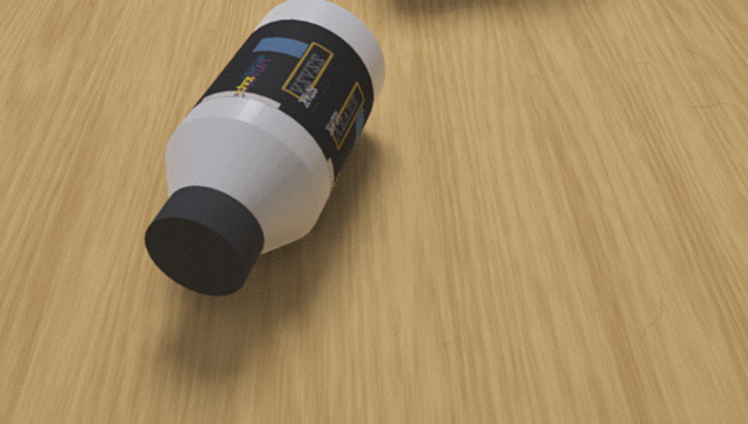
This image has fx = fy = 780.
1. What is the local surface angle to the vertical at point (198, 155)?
54 deg.
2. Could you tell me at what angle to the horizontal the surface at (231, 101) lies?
8 deg.
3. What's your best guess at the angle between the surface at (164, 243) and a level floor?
90 deg.
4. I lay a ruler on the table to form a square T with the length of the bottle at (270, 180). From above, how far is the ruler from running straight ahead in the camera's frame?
73 deg.
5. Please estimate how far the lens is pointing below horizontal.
43 deg.
